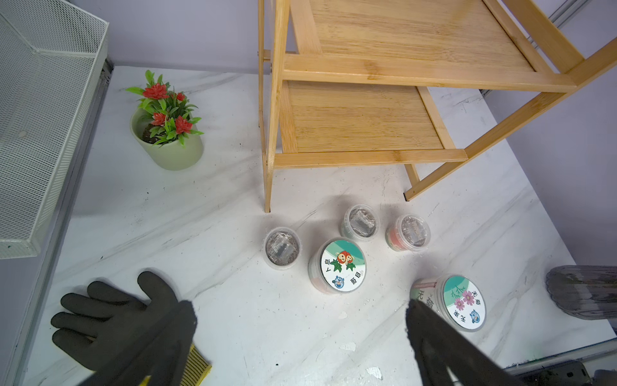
fingertips to the glove at pixel (114, 310) along approach axis (mm) ... 155
lateral gap to the glove at pixel (114, 310) (mm; use signs: + is left) ... +289
